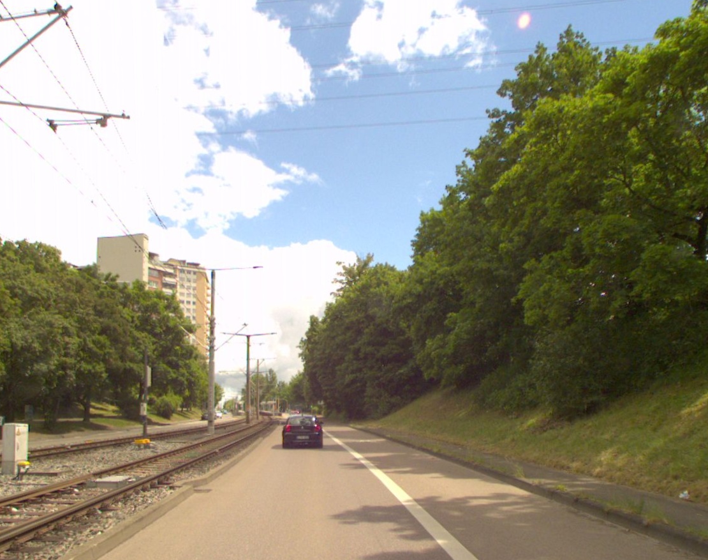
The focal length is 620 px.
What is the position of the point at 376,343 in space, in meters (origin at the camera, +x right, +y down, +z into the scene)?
(2.14, 6.40, 62.99)

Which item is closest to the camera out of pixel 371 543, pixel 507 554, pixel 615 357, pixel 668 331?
pixel 507 554

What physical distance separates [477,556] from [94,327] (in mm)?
39519

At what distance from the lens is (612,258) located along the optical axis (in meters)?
20.1

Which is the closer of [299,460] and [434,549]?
[434,549]

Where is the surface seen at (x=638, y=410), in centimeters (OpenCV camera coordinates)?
(711, 329, 1577)

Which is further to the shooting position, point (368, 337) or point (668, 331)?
point (368, 337)

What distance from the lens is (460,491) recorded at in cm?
1122

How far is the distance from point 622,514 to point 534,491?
3.23 meters

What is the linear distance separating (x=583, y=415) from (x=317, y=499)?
11.3 m

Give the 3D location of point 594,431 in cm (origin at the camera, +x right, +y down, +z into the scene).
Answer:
(613, 388, 1593)

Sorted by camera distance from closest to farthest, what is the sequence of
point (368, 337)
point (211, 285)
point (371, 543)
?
point (371, 543)
point (211, 285)
point (368, 337)

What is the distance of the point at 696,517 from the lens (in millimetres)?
7583

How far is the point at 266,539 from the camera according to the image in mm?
7004

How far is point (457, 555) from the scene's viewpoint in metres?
6.22

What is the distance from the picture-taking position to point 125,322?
4657 centimetres

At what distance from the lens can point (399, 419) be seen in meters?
46.4

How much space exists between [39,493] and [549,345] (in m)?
14.5

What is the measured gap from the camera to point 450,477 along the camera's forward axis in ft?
43.7

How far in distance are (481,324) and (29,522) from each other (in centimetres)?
2343

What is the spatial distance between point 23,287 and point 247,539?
30221 mm

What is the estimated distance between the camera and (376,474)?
14294mm

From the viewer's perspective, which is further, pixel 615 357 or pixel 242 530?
pixel 615 357
